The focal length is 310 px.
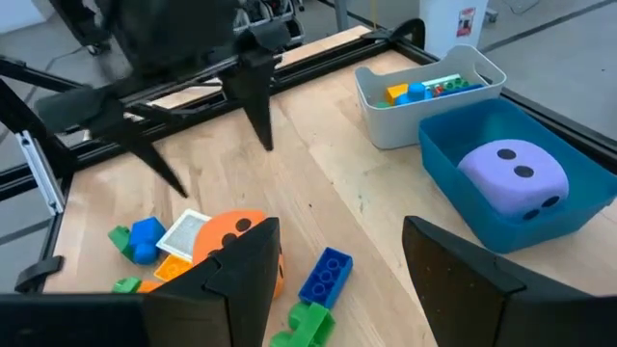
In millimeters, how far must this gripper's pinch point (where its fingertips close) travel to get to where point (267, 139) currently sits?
180

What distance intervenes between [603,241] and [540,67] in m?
2.173

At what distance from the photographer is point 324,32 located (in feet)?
9.982

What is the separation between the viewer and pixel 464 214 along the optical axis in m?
0.361

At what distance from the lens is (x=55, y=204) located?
524 millimetres

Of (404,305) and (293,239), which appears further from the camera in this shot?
(293,239)

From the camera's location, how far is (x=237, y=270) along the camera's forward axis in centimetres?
6.6

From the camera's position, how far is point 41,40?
176.47 inches

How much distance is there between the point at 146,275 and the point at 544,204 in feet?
1.522

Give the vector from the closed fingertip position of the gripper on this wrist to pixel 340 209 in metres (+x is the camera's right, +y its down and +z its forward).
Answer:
(0.031, 0.028, 0.307)

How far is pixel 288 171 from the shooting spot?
0.490 meters

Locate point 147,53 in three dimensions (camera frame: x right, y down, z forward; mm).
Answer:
(-92, -69, 175)

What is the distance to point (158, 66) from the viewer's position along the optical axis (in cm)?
20.9

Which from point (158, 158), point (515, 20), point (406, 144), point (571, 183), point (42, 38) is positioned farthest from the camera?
point (42, 38)

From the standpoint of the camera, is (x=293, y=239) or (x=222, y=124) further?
(x=222, y=124)

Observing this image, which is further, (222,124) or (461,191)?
(222,124)

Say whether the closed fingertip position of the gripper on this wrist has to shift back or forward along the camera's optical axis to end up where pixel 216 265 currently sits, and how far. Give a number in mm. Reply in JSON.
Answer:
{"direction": "back", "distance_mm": 41}

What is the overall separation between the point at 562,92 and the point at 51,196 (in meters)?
2.337

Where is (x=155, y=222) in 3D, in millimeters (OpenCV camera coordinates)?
(-213, 65, 426)

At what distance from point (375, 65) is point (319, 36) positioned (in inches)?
100.89

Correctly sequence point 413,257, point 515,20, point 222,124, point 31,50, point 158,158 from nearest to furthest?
point 413,257 < point 158,158 < point 222,124 < point 515,20 < point 31,50

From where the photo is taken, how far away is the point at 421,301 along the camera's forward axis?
90mm

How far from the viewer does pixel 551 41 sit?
2163 millimetres

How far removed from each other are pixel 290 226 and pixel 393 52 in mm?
502

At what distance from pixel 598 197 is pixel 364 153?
27.6cm

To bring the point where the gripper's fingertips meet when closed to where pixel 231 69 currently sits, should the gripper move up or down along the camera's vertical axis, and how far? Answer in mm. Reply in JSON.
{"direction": "up", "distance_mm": 108}

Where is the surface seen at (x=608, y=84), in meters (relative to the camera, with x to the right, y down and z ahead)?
(1.700, -0.517, 1.744)
